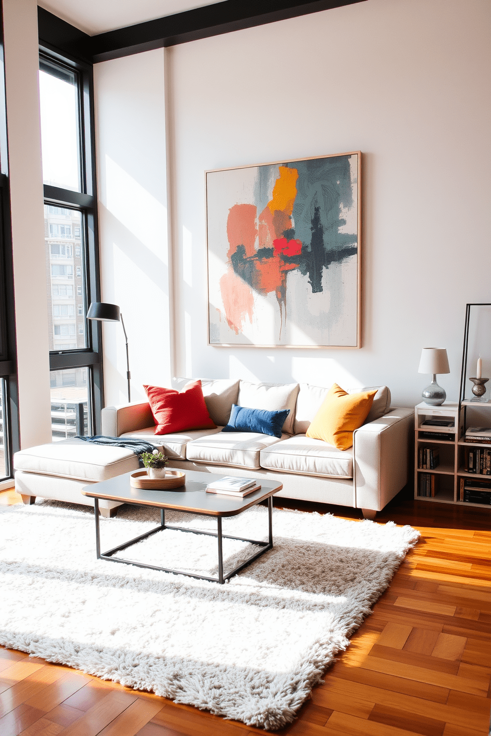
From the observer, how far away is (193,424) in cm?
488

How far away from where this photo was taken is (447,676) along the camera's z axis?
7.17ft

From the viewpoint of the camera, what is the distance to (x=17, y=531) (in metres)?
3.78

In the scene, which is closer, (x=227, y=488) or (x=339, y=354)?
(x=227, y=488)

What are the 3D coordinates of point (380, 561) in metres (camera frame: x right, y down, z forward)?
(0.72, 1.04, 3.18)

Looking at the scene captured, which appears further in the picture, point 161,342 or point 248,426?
point 161,342

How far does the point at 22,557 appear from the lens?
3352 millimetres

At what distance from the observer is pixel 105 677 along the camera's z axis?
2217 mm

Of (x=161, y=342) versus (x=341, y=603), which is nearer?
(x=341, y=603)

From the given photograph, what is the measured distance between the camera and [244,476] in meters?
4.21

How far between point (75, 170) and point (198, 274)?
1.67 metres

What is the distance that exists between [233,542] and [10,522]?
61.3 inches

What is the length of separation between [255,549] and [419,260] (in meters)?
2.57

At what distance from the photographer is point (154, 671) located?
7.27ft

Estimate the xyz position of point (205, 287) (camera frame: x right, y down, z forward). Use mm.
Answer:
(-374, -751, 5508)

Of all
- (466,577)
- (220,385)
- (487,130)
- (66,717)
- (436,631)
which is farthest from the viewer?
(220,385)

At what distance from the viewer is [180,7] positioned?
5094 millimetres

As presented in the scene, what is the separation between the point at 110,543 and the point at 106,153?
397 centimetres

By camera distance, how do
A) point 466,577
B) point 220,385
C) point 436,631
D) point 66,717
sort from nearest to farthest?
point 66,717
point 436,631
point 466,577
point 220,385

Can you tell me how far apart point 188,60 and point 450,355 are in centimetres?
354

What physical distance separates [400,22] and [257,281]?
2.26 meters

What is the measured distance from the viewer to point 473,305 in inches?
175

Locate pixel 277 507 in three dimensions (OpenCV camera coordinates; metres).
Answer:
(0.23, 1.02, 4.32)
